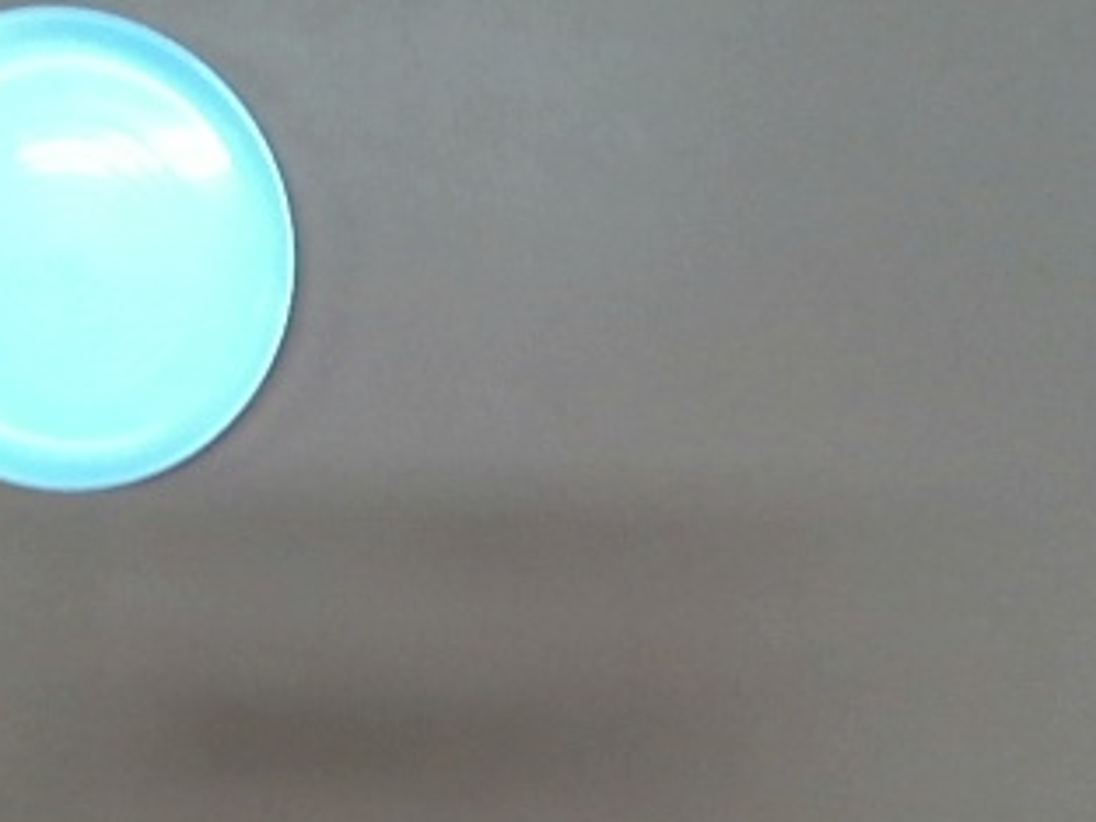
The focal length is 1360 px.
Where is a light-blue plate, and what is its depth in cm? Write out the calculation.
Position in the image: (57, 208)
Endpoints: (61, 8), (61, 487)
Apparent span = 487 − 8 = 479 px
True span ≈ 18.8 cm
Distance from the camera = focal length × true span ÷ apparent span = 1360 × 18.8 ÷ 479 = 53.4 cm
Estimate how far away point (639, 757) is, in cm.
60.1
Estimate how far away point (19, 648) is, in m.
0.594
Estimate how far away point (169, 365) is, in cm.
55.8
